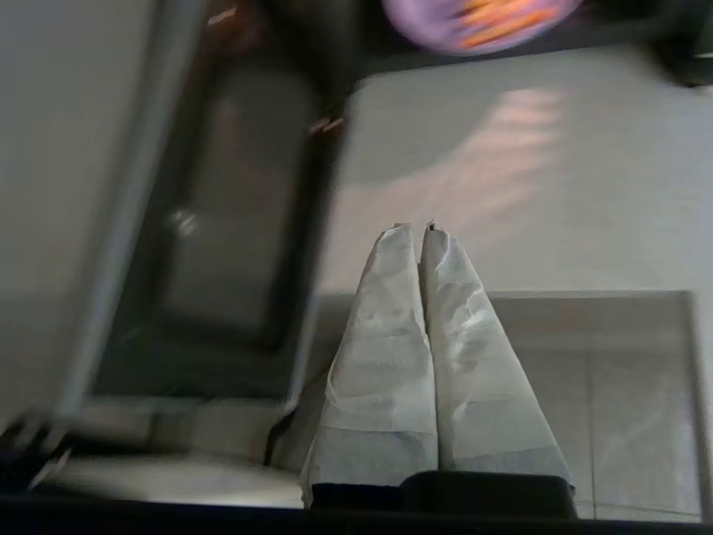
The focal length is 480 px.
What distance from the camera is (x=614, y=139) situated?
0.481 metres

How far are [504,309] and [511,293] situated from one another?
0.057 ft

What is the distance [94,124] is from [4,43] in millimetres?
321

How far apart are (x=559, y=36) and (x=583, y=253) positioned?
0.218 metres

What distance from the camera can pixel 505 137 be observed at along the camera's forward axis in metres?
0.518

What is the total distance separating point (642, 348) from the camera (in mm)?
435

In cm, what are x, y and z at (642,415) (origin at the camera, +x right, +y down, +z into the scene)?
(25.9, 13.4, 42.5)

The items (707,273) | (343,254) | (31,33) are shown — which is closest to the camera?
(707,273)

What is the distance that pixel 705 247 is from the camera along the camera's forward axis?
43.2 cm

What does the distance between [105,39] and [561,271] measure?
0.778m

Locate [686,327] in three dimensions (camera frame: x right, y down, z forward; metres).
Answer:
(0.298, 0.054, 0.423)

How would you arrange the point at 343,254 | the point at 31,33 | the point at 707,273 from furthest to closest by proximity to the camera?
1. the point at 31,33
2. the point at 343,254
3. the point at 707,273

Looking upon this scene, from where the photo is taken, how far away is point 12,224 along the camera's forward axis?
2.433 ft

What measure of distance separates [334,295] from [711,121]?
0.417m

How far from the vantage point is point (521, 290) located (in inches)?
18.67

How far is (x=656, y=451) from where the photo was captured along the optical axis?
1.361 feet

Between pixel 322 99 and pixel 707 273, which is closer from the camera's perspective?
pixel 707 273

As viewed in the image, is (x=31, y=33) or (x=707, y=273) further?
(x=31, y=33)

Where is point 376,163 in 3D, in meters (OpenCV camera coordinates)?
(0.023, -0.121, 0.561)

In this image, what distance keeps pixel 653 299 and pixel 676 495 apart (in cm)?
17.0

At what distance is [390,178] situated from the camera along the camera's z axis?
0.551m

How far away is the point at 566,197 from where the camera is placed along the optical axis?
0.483 metres

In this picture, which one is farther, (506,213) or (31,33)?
(31,33)
